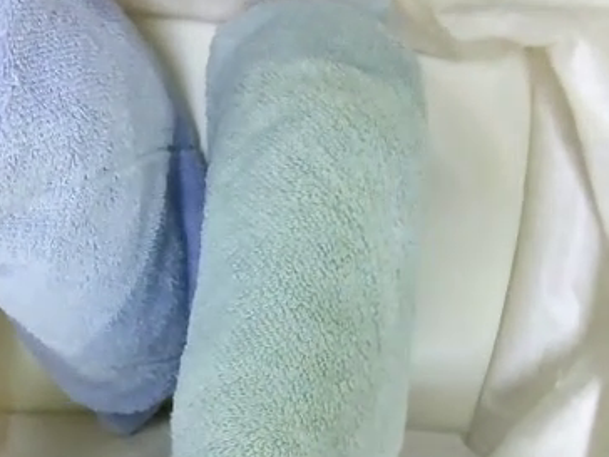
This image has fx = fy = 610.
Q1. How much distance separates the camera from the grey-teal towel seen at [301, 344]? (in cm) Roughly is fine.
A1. Approximately 15 cm

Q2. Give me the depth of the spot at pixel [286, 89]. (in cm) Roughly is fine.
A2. Approximately 18 cm

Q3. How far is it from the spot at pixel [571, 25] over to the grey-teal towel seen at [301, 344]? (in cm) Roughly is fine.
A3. Approximately 15 cm

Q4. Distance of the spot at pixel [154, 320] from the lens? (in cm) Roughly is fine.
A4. Approximately 21 cm

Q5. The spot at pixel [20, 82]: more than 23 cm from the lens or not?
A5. No

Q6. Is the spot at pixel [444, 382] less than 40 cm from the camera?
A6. Yes

